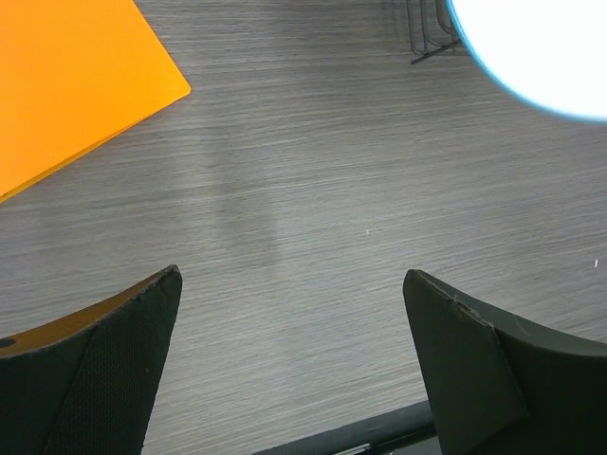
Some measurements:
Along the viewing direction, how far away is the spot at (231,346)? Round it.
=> 12 inches
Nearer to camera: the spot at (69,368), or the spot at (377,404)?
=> the spot at (69,368)
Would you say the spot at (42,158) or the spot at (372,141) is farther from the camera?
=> the spot at (372,141)
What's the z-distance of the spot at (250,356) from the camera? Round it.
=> 12 inches
